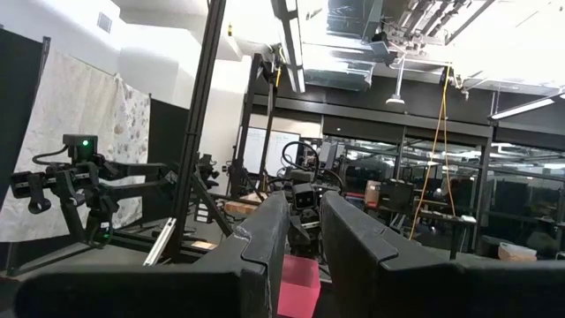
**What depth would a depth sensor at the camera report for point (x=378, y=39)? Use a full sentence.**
Point (x=378, y=39) is at a depth of 3.48 metres.

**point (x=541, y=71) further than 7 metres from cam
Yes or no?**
no

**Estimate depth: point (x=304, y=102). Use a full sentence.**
The range from the camera to point (x=304, y=102) is 4.75 metres.

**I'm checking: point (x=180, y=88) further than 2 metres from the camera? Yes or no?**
yes

